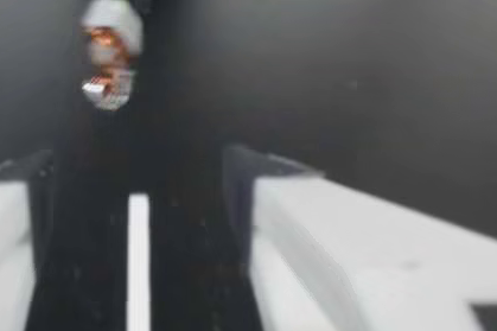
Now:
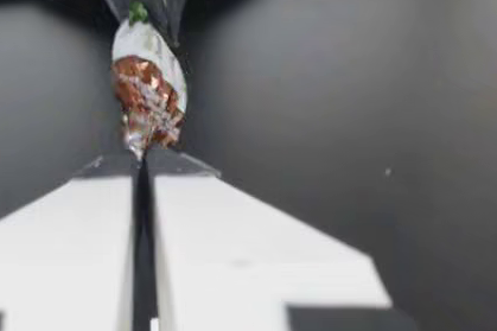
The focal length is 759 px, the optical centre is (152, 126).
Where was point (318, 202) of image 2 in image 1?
[286, 110]
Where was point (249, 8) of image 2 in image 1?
out of view
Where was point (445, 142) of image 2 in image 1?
[409, 66]
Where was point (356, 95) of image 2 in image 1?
[331, 17]
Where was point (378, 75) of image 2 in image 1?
[354, 0]
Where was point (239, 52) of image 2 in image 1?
out of view
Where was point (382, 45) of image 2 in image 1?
out of view
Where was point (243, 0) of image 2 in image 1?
out of view
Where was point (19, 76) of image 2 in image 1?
out of view
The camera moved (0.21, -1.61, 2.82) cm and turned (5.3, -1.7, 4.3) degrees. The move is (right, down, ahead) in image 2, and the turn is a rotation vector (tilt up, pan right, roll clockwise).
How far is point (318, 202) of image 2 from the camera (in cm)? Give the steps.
Same point in image 1: (286, 110)
Lens distortion: small
With the camera's turn undone = (286, 110) rotated by (-5.3, 1.7, -4.3) degrees = (311, 169)
Disparity in y = 169 − 202 = -33 px
Pixels from centre = 169 − 126 = 43 px
Depth = (focal length × move down − pixels from centre × move ahead) / disparity = (759 × (-1.61) − 43 × 2.82) / (-33) = (-1221.99 − 121.26) / (-33) = -1343.25 / (-33) = 40.7 cm
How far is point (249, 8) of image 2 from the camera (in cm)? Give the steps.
Same point in image 1: out of view, so can't triangulate
Estimated depth ≈ 56.2 cm
